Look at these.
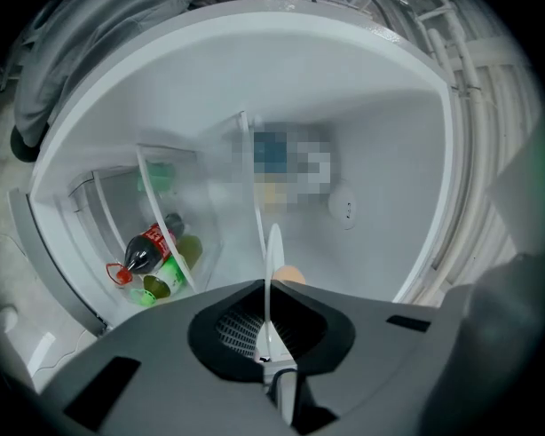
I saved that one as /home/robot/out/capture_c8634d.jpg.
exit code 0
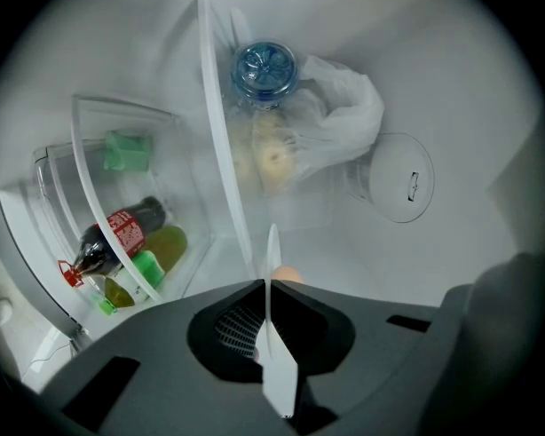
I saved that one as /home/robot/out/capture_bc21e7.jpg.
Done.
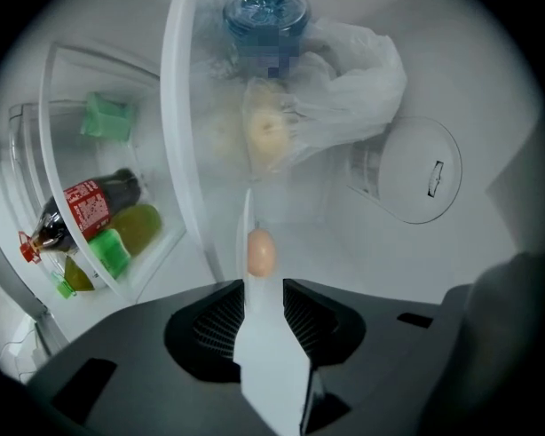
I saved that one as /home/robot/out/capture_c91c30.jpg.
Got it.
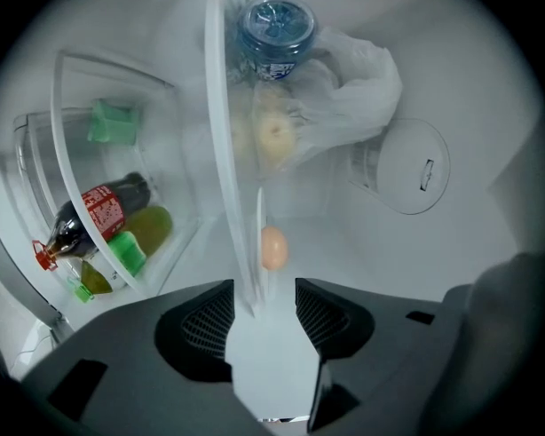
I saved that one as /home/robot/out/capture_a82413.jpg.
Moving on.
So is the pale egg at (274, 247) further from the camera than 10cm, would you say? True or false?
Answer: true
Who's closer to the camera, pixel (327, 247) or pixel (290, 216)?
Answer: pixel (327, 247)
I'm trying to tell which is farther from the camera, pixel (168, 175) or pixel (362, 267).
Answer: pixel (168, 175)
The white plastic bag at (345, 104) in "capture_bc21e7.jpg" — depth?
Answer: around 11.5cm
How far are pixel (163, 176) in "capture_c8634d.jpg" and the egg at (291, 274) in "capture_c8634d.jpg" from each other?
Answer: around 50.9cm
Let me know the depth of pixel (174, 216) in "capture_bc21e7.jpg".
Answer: around 37.6cm
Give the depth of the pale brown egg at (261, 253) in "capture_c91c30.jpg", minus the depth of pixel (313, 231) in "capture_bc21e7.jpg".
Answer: -27.8cm
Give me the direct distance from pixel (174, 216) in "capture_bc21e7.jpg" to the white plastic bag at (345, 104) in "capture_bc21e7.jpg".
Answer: around 49.7cm
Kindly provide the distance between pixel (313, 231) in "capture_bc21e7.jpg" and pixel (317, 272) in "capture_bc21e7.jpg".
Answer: around 15.6cm
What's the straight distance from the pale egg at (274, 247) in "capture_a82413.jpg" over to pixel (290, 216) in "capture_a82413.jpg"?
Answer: around 26.4cm
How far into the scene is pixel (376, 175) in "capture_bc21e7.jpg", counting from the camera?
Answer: around 17.3cm
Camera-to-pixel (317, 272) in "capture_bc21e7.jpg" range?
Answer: around 28.0cm
